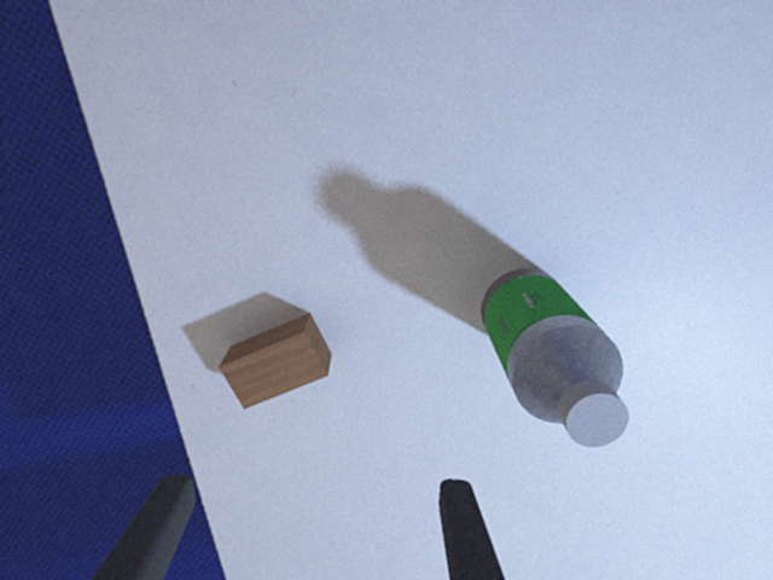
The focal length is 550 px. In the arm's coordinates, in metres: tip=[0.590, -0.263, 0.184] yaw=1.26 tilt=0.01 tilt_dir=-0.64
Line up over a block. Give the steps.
Block: at (277, 361)
Spot straight below the gripper: (359, 214)
Error right in the image ≈ -0.053 m
Error up in the image ≈ -0.096 m
Image right, in the arm's axes = (cos(yaw), sin(yaw)) = (cos(1.26), sin(1.26)) = (0.306, 0.952)
Image up, in the arm's axes = (-sin(yaw), cos(yaw)) = (-0.952, 0.306)
Move = error right · image right + error up · image up = -0.053 · (0.306, 0.952) + (-0.096) · (-0.952, 0.306) = (0.075, -0.080) m
New position = tip + move = (0.590, -0.263) + (0.075, -0.080) = (0.665, -0.343) m
Distance to move = √(0.075² + (-0.080)²) = 0.110 m
Lined up to begin with (within 0.02 m)? 0.110 ≥ 0.02, so no
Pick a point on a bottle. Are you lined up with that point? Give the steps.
Bottle: at (556, 357)
Spot straight below the gripper: (359, 214)
Error right in the image ≈ 0.107 m
Error up in the image ≈ -0.048 m
Image right, in the arm's axes = (cos(yaw), sin(yaw)) = (cos(1.26), sin(1.26)) = (0.306, 0.952)
Image up, in the arm's axes = (-sin(yaw), cos(yaw)) = (-0.952, 0.306)
Move = error right · image right + error up · image up = 0.107 · (0.306, 0.952) + (-0.048) · (-0.952, 0.306) = (0.078, 0.087) m
New position = tip + move = (0.590, -0.263) + (0.078, 0.087) = (0.668, -0.176) m
Distance to move = √(0.078² + 0.087²) = 0.117 m
Lined up (within 0.02 m)? 0.117 ≥ 0.02, so no
